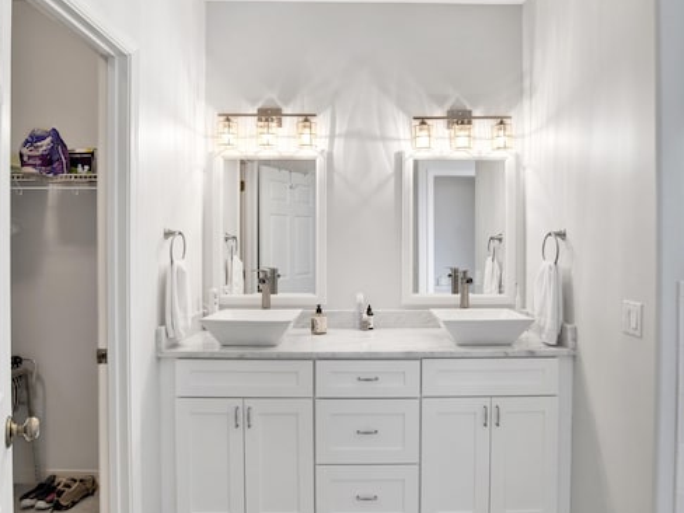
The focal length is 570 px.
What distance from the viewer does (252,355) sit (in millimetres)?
2523

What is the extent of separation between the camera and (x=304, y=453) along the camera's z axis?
100 inches

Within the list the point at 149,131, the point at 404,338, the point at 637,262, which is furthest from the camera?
the point at 404,338

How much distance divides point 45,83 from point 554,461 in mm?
3278

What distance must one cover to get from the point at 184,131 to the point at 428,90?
4.41 feet

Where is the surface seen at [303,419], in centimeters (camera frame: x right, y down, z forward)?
(-17, 72, 254)

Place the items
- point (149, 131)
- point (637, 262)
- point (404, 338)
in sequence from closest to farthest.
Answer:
point (637, 262) → point (149, 131) → point (404, 338)

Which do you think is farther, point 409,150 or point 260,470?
point 409,150

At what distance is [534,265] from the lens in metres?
3.00

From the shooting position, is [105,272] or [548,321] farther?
[548,321]

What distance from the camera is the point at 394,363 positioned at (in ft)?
8.34

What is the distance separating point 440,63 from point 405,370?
1.73 m

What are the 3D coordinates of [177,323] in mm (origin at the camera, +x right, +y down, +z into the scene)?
(-723, 292, 2534)

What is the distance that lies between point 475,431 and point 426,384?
30 cm

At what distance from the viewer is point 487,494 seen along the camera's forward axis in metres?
2.55

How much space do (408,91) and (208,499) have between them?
7.55 feet

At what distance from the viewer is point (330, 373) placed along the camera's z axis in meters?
2.54

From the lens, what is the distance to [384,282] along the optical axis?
3223 millimetres

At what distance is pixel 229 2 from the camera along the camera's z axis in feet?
10.3

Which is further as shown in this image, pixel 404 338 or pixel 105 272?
pixel 404 338

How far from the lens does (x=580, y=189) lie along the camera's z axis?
2.36 metres

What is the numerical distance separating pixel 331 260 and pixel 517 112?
1338 millimetres

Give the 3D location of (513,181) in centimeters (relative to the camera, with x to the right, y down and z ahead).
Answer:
(96, -42, 315)
